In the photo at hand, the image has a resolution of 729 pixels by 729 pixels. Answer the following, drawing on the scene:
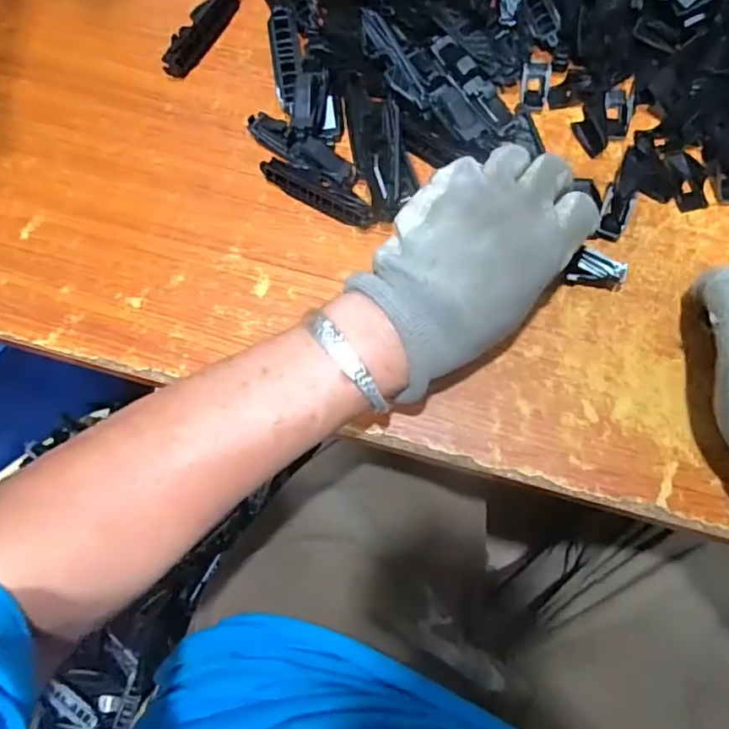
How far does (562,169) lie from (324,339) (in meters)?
0.152

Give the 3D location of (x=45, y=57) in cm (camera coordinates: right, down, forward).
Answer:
(-23.3, -22.5, 43.1)

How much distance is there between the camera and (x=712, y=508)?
31.1cm

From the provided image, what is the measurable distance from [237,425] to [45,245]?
0.215 metres

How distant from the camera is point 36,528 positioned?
9.60 inches

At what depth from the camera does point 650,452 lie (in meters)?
0.323

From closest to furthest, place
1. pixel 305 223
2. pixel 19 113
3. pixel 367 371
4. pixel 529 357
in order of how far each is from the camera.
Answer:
pixel 367 371
pixel 529 357
pixel 305 223
pixel 19 113

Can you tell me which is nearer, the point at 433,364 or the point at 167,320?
the point at 433,364

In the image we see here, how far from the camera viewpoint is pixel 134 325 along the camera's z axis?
0.365 m

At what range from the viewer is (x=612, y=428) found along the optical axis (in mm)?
328

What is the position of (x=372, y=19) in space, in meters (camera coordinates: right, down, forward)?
(0.005, -0.220, 0.365)

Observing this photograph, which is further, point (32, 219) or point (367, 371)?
point (32, 219)

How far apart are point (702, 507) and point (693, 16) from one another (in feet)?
1.006

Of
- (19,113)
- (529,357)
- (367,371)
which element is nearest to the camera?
(367,371)

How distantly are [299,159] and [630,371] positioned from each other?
0.245 m

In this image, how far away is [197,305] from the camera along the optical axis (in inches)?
14.39

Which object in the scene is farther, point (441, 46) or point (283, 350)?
point (441, 46)

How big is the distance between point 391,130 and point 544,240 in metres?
0.136

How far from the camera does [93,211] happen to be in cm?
39.5

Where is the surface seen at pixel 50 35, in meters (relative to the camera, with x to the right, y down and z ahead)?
(-0.232, -0.244, 0.435)

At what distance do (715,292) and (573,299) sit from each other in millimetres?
77

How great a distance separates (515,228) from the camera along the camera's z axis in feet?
0.921

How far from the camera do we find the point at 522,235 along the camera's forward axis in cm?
28.0
